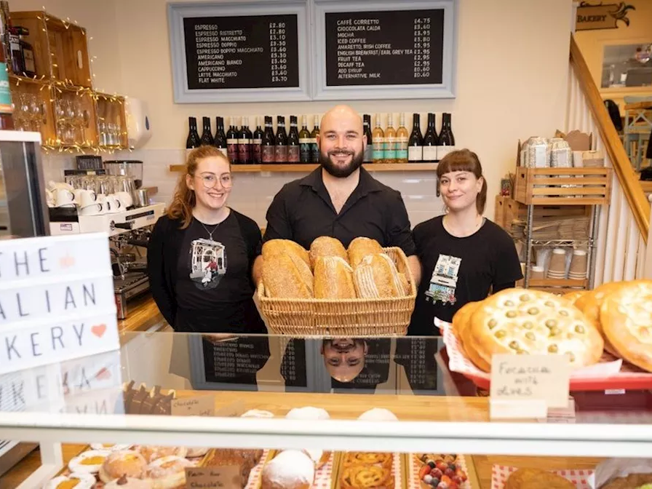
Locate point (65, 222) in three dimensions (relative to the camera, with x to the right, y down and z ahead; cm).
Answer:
(-131, -11, 253)

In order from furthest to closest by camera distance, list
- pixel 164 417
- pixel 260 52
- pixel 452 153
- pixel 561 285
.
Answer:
pixel 260 52 > pixel 561 285 > pixel 452 153 > pixel 164 417

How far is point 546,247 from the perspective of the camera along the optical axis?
3.10 meters

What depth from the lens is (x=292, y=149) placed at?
3.71m

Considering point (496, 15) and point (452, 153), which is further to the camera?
point (496, 15)

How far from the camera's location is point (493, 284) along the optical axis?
204 cm

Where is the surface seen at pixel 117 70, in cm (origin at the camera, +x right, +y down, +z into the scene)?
(-160, -134, 385)

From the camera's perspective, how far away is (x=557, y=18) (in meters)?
3.45

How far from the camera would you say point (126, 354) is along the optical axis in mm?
1067

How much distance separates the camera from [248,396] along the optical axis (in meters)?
1.08

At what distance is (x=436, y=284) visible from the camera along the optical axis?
1964 mm

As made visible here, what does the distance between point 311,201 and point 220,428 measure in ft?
5.02

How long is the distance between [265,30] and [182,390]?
3.25m

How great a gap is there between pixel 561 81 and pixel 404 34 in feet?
3.94

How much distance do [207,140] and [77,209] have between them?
4.82 feet

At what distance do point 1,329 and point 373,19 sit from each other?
334cm

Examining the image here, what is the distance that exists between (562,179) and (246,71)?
7.81ft

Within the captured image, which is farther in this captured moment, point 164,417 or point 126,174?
point 126,174

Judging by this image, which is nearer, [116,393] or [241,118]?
[116,393]

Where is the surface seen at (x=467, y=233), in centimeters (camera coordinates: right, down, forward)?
(59, -5, 201)

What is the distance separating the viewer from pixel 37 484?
1227mm

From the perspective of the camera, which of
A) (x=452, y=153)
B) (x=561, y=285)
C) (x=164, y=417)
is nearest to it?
(x=164, y=417)

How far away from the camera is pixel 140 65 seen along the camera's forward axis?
3.86 m
